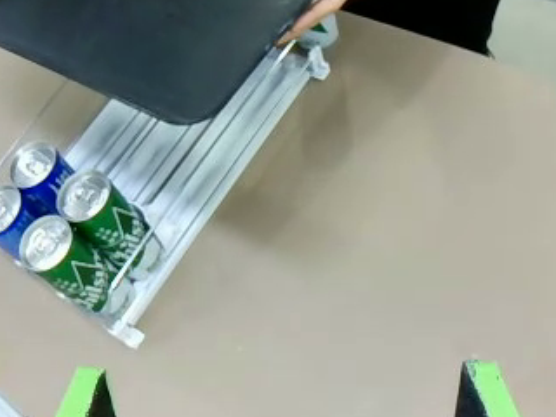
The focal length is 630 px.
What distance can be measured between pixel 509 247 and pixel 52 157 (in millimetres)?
433

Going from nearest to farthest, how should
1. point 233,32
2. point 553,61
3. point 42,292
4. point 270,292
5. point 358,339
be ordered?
point 233,32
point 358,339
point 270,292
point 42,292
point 553,61

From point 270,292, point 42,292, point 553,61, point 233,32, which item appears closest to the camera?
point 233,32

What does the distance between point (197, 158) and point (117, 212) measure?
0.17 m

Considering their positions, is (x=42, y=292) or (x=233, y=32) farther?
(x=42, y=292)

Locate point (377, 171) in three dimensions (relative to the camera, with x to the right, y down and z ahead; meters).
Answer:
(0.101, -0.038, 0.634)

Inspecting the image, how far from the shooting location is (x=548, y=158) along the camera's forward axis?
0.60m

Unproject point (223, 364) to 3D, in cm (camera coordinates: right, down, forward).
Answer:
(-5.1, 14.5, 57.4)

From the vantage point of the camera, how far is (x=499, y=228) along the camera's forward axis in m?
0.57

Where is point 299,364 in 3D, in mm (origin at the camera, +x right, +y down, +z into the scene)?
(19, 141, 558)

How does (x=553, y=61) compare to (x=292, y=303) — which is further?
(x=553, y=61)

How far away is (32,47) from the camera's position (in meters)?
0.57

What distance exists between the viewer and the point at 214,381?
1.860 feet

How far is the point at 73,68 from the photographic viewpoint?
0.53 meters

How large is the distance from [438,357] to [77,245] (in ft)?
1.07

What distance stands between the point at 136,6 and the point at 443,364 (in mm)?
428

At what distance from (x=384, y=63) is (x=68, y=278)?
0.42 metres

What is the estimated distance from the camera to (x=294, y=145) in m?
0.67

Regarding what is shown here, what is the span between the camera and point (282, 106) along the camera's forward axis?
2.278ft

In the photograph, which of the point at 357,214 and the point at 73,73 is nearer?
the point at 73,73

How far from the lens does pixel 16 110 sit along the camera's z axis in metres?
0.80

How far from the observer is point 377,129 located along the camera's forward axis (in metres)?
0.66

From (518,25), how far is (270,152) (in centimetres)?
146.4
